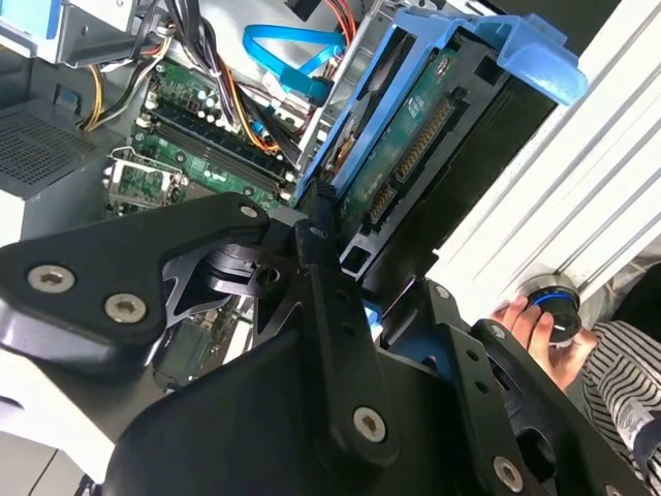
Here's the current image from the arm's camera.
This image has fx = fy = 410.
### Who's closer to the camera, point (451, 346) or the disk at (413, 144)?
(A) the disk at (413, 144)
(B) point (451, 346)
(B) point (451, 346)

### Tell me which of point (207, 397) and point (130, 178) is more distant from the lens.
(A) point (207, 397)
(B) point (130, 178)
(B) point (130, 178)

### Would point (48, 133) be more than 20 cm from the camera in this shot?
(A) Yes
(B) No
(A) Yes

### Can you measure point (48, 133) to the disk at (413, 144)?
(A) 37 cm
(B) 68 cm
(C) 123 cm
(A) 37 cm

